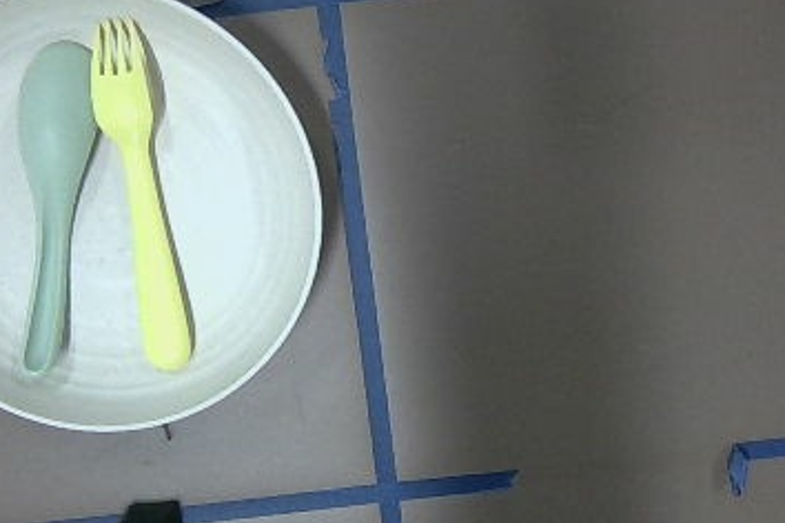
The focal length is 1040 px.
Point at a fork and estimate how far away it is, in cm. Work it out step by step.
Position in the image: (123, 107)
Opposite edges: (110, 18), (166, 368)
Span in the image = √((166 - 110)² + (368 - 18)²) = 354 px
True span ≈ 15.8 cm
Distance = focal length × true span / span in the image = 1040 × 15.8 / 354 = 46.4 cm
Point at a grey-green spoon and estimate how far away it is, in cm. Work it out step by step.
Position in the image: (58, 131)
Opposite edges: (57, 43), (57, 357)
Span in the image = 357 - 43 = 314 px
True span ≈ 14.5 cm
Distance = focal length × true span / span in the image = 1040 × 14.5 / 314 = 48.0 cm
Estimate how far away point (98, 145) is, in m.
0.472
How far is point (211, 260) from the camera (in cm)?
47.9
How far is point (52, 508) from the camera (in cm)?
50.8
